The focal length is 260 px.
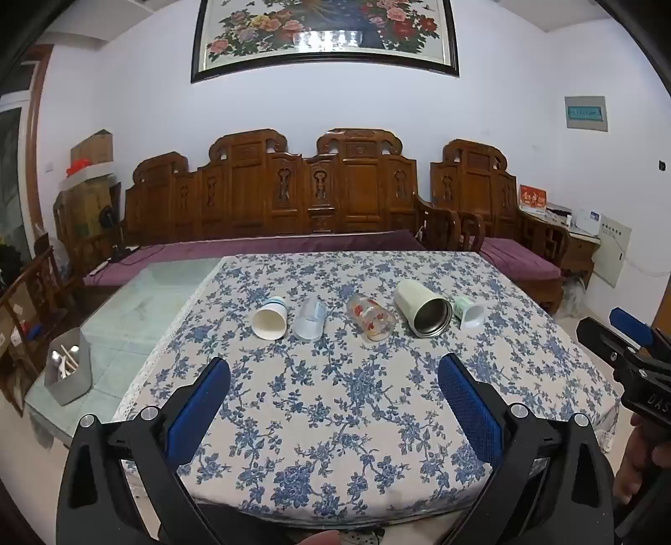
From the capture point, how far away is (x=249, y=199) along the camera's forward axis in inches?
57.73

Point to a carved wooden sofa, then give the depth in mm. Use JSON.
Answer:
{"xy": [293, 197], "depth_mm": 1471}

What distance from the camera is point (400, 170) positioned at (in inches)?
56.41

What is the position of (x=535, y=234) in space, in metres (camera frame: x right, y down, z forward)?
(1.293, -0.330, 1.274)

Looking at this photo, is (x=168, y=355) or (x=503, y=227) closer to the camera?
(x=168, y=355)

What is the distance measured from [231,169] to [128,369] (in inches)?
54.59

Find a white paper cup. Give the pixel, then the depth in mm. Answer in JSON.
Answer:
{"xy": [270, 321], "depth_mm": 487}

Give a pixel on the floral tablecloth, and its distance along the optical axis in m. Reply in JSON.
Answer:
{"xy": [335, 411], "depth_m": 0.347}

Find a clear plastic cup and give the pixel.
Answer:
(309,320)

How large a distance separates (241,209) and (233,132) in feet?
1.725

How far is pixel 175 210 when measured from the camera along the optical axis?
1.464 metres

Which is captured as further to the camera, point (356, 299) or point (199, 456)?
point (356, 299)

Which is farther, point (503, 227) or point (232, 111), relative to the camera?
point (503, 227)

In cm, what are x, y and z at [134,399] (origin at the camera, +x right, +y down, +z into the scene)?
(-35.5, 20.2, 32.0)

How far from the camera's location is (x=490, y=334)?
0.487m

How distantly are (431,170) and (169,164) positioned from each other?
176.6cm

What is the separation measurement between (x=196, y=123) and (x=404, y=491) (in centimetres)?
198.5

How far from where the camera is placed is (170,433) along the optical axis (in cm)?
5.9

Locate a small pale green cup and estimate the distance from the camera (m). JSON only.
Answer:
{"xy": [471, 313], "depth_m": 0.514}

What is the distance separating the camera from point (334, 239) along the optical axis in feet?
4.515

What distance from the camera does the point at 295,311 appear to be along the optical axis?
58.3 centimetres

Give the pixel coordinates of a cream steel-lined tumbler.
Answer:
(421, 308)

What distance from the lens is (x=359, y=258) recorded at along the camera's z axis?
863 mm
